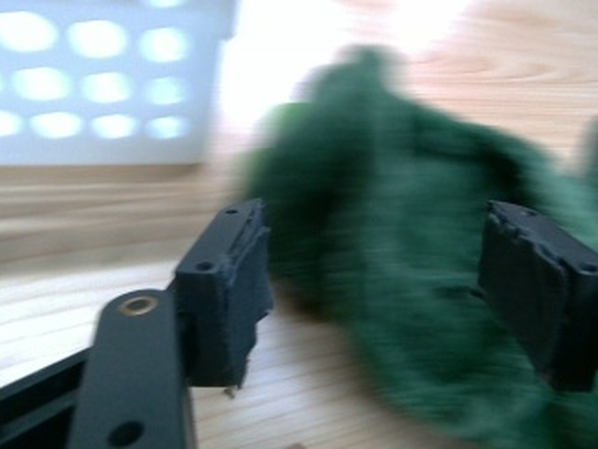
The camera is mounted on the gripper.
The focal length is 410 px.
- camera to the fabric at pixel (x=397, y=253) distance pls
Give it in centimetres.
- The fabric at pixel (x=397, y=253) is at a depth of 13.9 cm.
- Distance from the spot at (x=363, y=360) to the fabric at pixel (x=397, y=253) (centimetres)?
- The spot at (x=363, y=360) lies at a distance from the fabric at pixel (x=397, y=253) of about 3.9 cm.
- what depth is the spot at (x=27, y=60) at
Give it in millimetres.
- The distance from the camera to the spot at (x=27, y=60) is 104 mm.
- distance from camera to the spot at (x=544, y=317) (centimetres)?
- From the lens, the spot at (x=544, y=317) is about 7.4 cm away.
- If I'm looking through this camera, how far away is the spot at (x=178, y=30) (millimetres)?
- Looking through the camera, the spot at (x=178, y=30) is about 104 mm away.
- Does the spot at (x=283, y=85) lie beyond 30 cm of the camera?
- no
